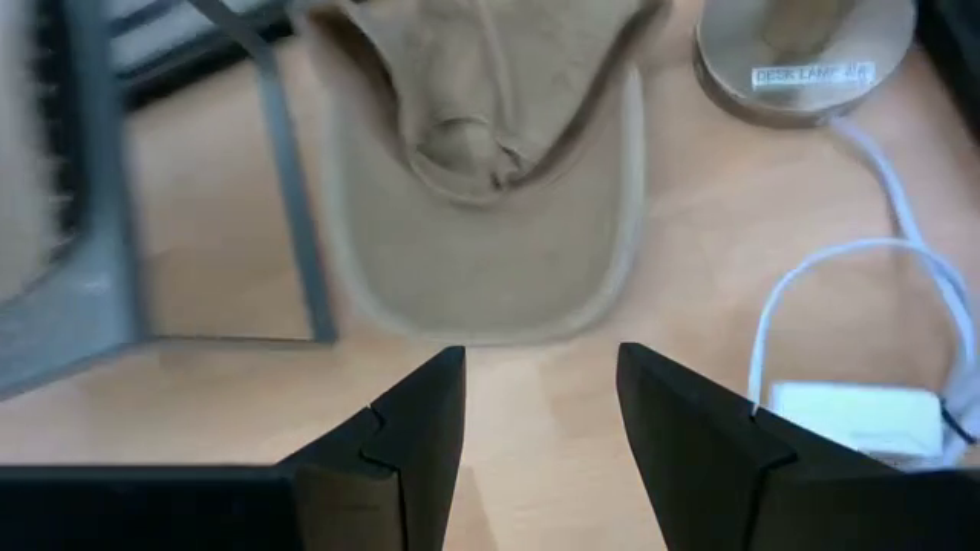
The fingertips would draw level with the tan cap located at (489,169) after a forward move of 19.2 centimeters.
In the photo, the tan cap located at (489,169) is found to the left of the gripper.
